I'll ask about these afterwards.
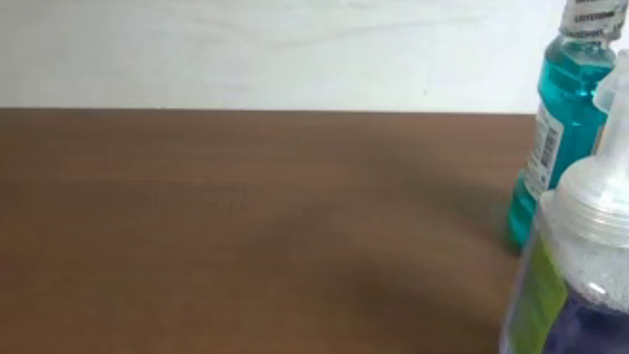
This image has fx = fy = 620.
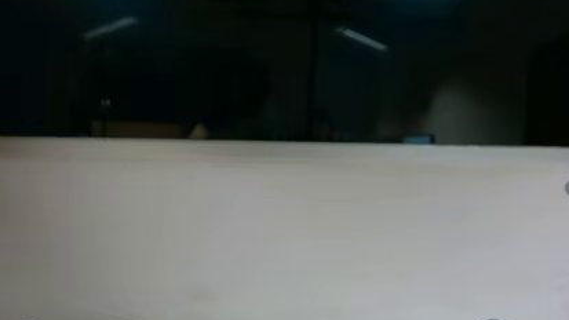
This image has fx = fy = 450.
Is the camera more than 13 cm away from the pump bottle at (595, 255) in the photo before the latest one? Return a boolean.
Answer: true
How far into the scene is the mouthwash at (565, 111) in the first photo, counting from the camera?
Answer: about 38.0 cm
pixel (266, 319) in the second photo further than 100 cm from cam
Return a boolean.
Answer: false
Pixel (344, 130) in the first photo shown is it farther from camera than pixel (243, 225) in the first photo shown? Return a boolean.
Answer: true
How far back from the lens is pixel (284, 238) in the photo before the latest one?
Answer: about 43.5 cm
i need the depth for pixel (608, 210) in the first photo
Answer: about 24.7 cm
